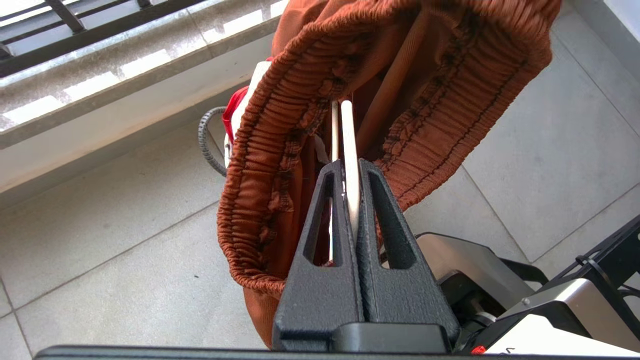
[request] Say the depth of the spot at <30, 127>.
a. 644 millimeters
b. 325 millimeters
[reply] a
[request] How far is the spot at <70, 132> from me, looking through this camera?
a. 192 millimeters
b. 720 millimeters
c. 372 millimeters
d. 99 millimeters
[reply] b
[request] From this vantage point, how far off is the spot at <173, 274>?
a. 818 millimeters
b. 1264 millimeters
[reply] a
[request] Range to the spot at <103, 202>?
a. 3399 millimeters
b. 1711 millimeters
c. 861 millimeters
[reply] c
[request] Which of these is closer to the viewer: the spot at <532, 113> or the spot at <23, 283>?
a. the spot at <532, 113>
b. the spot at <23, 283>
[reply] b
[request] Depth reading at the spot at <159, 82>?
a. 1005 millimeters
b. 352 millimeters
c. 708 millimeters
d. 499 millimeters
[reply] c
